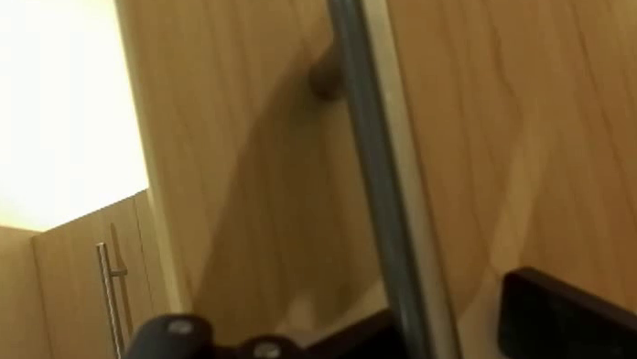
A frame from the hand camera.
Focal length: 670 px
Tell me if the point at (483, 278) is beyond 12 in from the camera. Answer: No.
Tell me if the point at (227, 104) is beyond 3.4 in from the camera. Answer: Yes.
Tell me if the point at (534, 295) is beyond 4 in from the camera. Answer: Yes.
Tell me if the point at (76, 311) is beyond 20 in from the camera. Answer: Yes.
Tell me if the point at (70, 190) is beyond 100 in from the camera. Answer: No.
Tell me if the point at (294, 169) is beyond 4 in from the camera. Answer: Yes.
